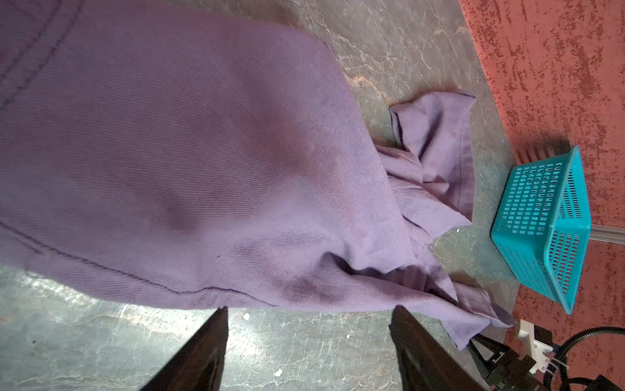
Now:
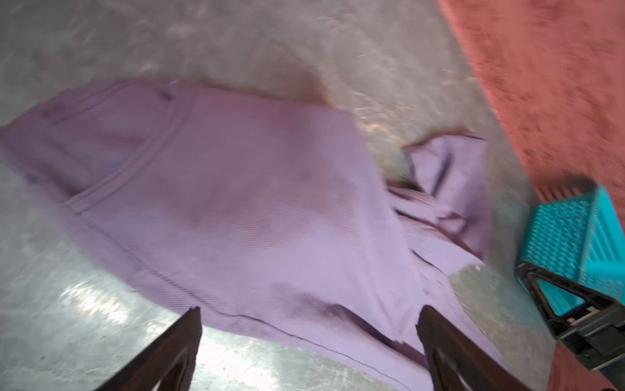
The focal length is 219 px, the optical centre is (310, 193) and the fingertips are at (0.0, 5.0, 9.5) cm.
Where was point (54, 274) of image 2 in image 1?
out of view
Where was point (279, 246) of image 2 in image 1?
[243, 210]
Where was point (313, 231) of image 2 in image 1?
[286, 190]
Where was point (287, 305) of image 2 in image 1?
[265, 271]
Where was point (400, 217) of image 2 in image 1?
[387, 175]
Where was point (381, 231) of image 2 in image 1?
[367, 188]
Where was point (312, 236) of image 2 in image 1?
[285, 196]
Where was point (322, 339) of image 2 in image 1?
[306, 308]
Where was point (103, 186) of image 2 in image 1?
out of view
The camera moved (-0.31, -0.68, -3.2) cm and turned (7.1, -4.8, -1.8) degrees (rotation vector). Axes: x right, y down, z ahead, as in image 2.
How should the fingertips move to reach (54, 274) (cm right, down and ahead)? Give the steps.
Same point in image 1: out of view, so can't triangulate
Depth ≈ 16.5 cm
Right of the camera ≈ -19.3 cm
Down from the camera ≈ 5.7 cm
Offset = (right, down, depth) - fingertips = (-19.3, 5.7, 16.5) - (0.0, 5.0, 9.5) = (-19.3, 0.7, 7.0) cm
Is that point where the fingertips would close? no
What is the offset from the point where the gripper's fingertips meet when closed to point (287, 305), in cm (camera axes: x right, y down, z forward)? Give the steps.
Same point in image 1: (265, 271)
Lens distortion: small
Without the rotation = (265, 271) rotated by (-7.1, 4.8, 1.8) degrees = (279, 300)
Parallax in x = 279 - 287 = -8 px, too small to triangulate
Depth ≈ 22.6 cm
Right of the camera ≈ -2.3 cm
Down from the camera ≈ 10.7 cm
Offset = (right, down, depth) - fingertips = (-2.3, 10.7, 22.6) - (0.0, 5.0, 9.5) = (-2.3, 5.7, 13.1) cm
Is that point where the fingertips would close? no
